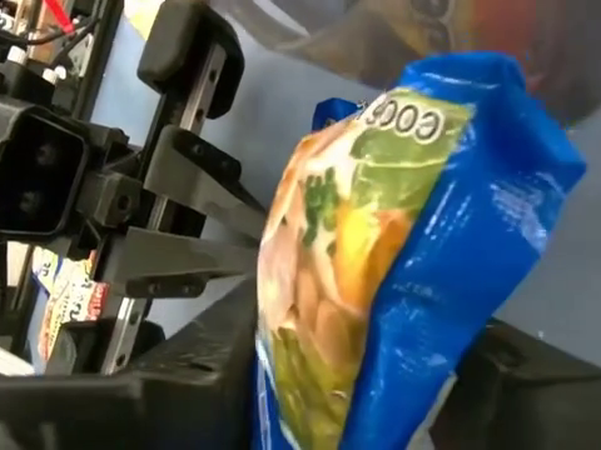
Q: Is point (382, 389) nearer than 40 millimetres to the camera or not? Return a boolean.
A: false
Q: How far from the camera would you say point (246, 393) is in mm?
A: roughly 75 millimetres
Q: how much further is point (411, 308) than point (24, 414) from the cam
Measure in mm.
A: roughly 24 millimetres
